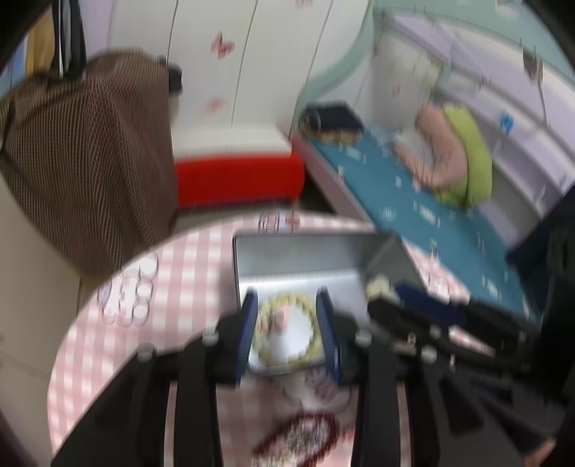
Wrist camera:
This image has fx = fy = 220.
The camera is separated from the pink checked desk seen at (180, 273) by 193 millimeters.
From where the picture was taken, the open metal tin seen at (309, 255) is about 191 millimeters away.
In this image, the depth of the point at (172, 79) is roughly 720 millimeters.
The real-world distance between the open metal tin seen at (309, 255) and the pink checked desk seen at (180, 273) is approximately 123 millimeters.
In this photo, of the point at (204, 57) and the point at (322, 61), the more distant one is the point at (322, 61).
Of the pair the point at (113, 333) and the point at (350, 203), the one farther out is the point at (350, 203).
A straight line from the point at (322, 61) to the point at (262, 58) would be 364 millimeters long.
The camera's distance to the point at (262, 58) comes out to 911 millimeters.
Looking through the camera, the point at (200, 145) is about 975 millimeters away.
